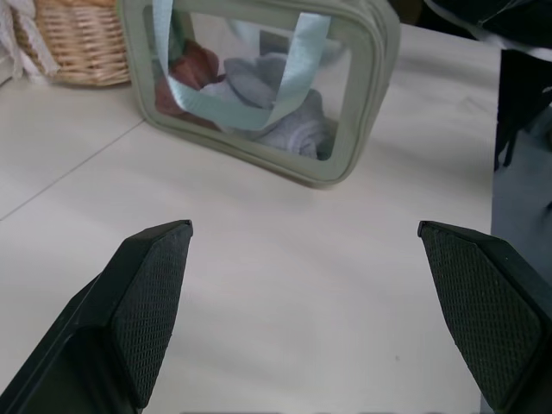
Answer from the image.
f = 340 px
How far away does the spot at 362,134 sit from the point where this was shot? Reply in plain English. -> It's about 29.2 cm away.
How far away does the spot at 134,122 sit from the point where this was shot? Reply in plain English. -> It's about 39.0 cm away.
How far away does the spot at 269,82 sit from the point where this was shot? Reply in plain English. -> It's about 31.4 cm away.
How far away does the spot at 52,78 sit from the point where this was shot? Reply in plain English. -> It's about 42.9 cm away.
